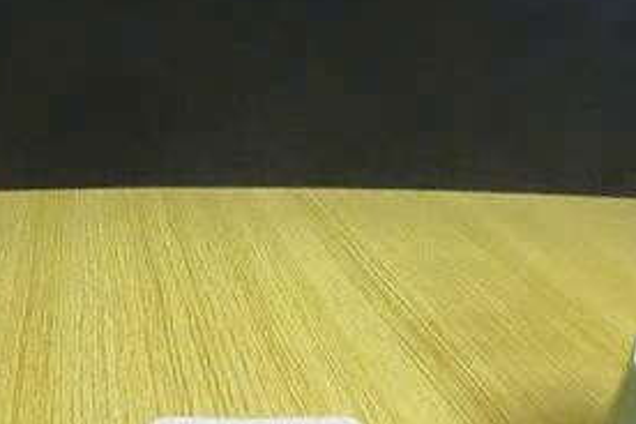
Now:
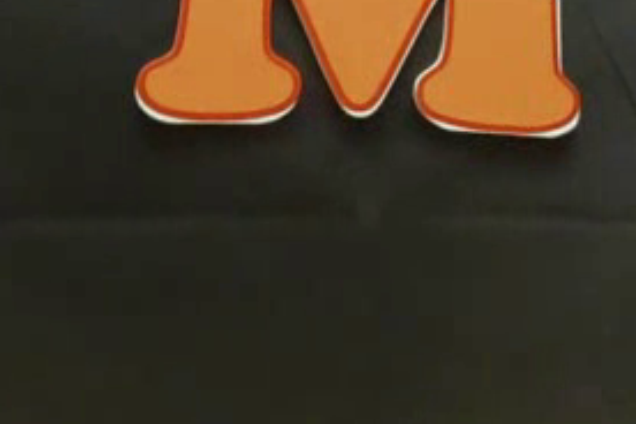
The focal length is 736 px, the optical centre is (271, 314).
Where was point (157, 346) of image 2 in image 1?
out of view
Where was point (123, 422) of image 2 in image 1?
[66, 45]
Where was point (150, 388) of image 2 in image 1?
[100, 7]
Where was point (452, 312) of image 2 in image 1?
out of view
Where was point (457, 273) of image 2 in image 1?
out of view
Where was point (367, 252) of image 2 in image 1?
out of view
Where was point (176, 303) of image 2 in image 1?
out of view
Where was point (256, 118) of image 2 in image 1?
out of view
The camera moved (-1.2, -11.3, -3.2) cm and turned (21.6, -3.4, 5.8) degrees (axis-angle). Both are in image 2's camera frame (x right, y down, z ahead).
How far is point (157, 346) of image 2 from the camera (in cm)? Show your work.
Same point in image 1: out of view, so can't triangulate
Estimated depth ~ 58.1 cm
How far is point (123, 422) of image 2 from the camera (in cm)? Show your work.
Same point in image 1: (66, 45)
Lens distortion: too large to triangulate
Estimated depth ~ 59.4 cm
